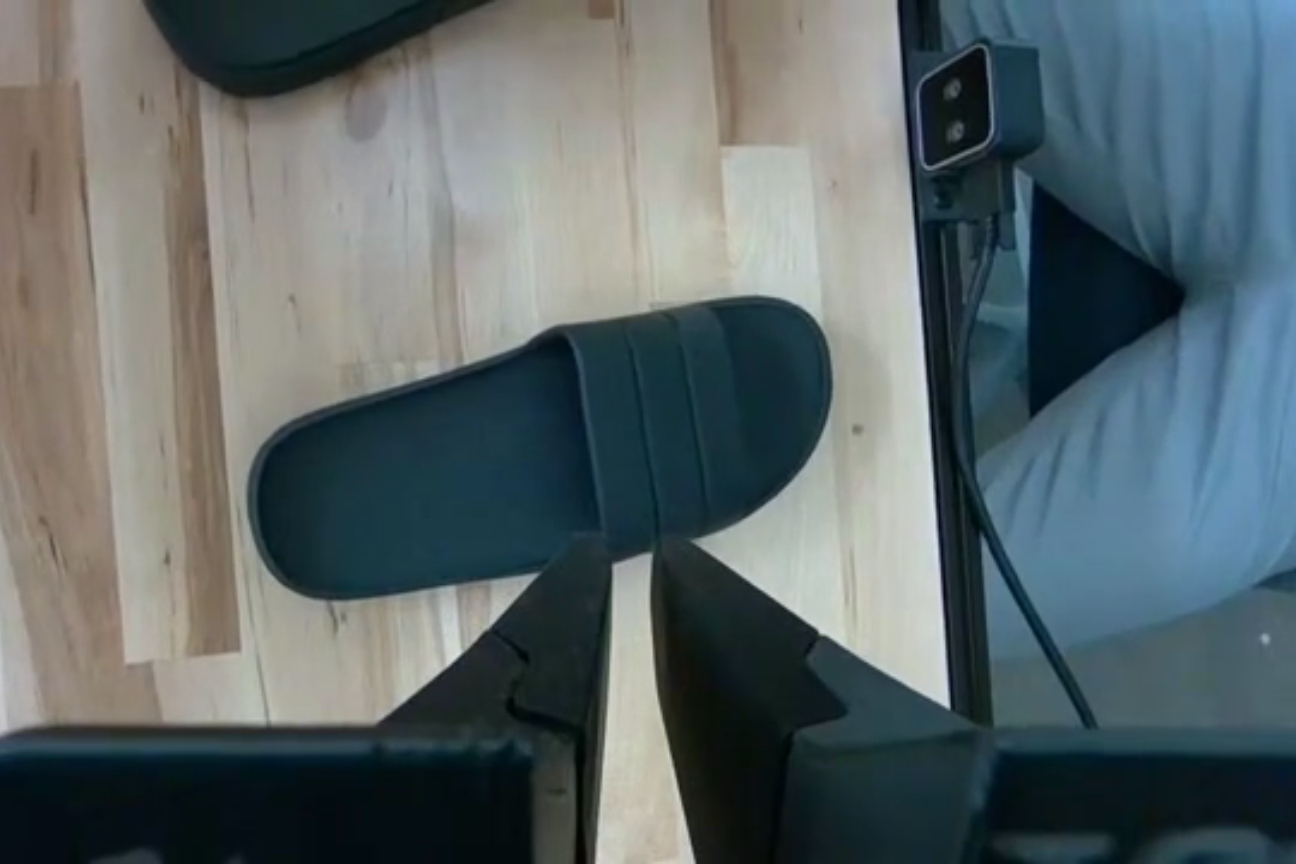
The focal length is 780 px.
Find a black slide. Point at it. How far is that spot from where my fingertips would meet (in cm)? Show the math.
Where the fingertips would meet: pixel (643, 575), depth ≈ 11.0 cm
Black slide: pixel (627, 433), depth ≈ 28.5 cm
Ahead = object depth - fingertip depth = 28.5 - 11.0 = 17.5 cm
Right of the fingertips ≈ 1.0 cm
Down from the fingertips ≈ -2.1 cm
Straight-line distance = √(ahead² + right² + down²) = √(17.5² + 1.0² + (-2.1)²) = 17.7 cm
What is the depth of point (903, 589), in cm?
36.9
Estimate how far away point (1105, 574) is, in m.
0.495
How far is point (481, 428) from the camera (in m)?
0.308
